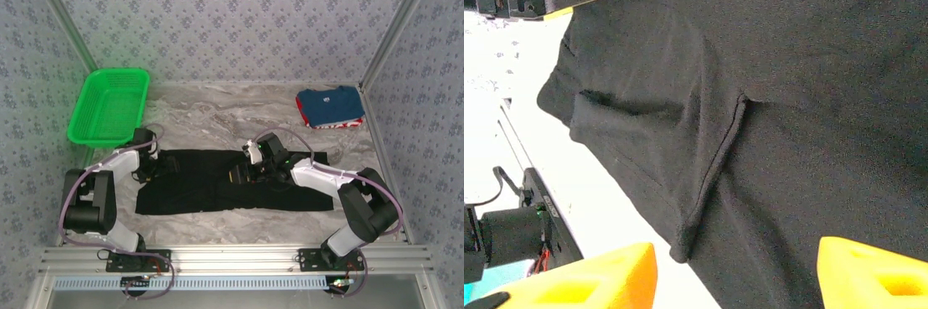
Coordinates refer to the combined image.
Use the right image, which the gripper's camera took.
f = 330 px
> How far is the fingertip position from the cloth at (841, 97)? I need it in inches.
4
